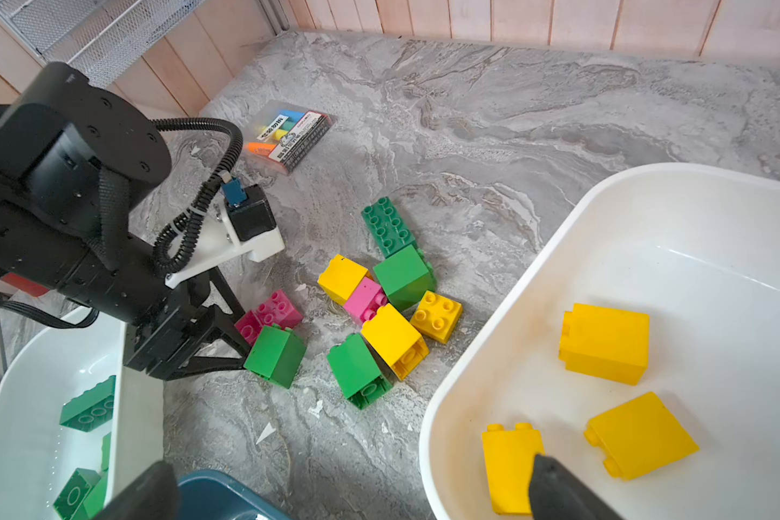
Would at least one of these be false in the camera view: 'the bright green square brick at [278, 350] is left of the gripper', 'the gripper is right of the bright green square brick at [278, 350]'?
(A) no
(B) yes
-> A
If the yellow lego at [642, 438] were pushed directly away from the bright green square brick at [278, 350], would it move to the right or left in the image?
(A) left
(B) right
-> B
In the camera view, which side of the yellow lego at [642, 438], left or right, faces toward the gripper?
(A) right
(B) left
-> B
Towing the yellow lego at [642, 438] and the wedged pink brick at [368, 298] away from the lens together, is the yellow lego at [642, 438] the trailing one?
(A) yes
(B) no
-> A
